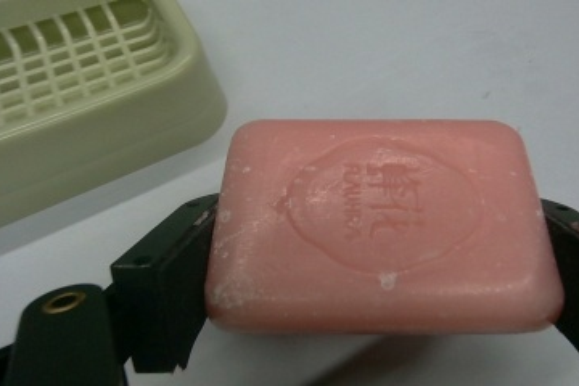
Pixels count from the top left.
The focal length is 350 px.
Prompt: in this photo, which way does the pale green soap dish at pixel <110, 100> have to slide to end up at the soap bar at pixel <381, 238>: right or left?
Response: right

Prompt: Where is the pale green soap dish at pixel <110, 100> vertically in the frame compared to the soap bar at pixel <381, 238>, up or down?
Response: up

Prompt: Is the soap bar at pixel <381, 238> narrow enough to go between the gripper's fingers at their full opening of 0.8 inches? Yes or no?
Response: No.

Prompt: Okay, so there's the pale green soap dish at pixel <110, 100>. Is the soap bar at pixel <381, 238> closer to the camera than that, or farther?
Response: closer

